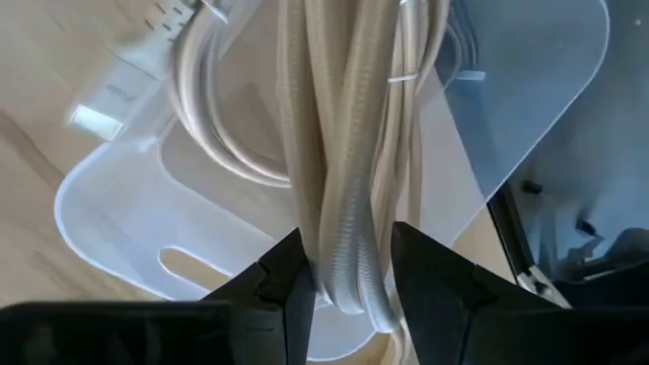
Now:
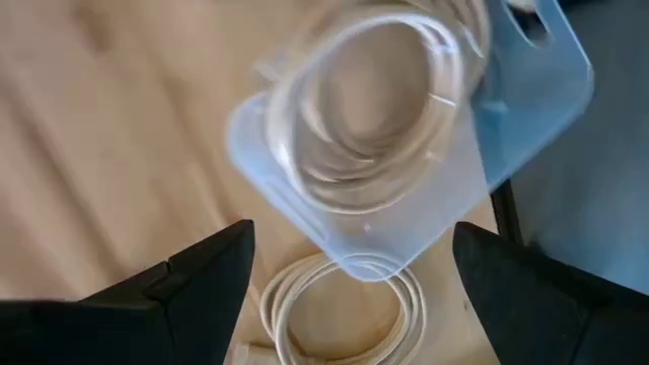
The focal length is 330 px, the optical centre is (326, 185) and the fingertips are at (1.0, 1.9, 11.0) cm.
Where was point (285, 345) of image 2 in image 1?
out of view
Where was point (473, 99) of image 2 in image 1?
[439, 67]
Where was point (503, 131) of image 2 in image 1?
[488, 112]
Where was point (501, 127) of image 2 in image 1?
[485, 103]
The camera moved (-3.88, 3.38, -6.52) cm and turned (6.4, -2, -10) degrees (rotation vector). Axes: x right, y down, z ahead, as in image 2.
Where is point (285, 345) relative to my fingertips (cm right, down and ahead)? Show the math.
Same point in image 1: out of view, so can't triangulate
Estimated depth: about 29.5 cm
Right of the camera = (x - centre x) * depth / focal length = (285 - 326) * 29.5 / 330 = -3.7 cm
Down from the camera = (y - centre y) * depth / focal length = (345 - 185) * 29.5 / 330 = 14.3 cm
Offset = (right, down, depth) - fingertips = (-3.7, 14.3, 29.5) - (1.0, 1.9, 11.0) = (-4.7, 12.4, 18.5) cm
Between the fingers? no
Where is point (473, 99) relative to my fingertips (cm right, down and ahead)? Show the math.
Same point in image 1: (439, 67)
Lens distortion: small
With the camera's turn undone = (439, 67) rotated by (-6.4, 2, 10) degrees = (464, 127)
Disparity in y = 127 - 99 = 28 px
Pixels from centre = 127 - 185 = -58 px
Depth = (focal length * move down - pixels from centre * move ahead) / disparity = (330 * 3.38 - (-58) * (-6.52)) / 28 = (1115.4 - 378.16) / 28 = 737.24 / 28 = 26.3 cm
Right of the camera = (x - centre x) * depth / focal length = (473 - 326) * 26.3 / 330 = 11.7 cm
Down from the camera = (y - centre y) * depth / focal length = (99 - 185) * 26.3 / 330 = -6.9 cm
Offset = (right, down, depth) - fingertips = (11.7, -6.9, 26.3) - (1.0, 1.9, 11.0) = (10.7, -8.8, 15.3) cm
Between the fingers? no
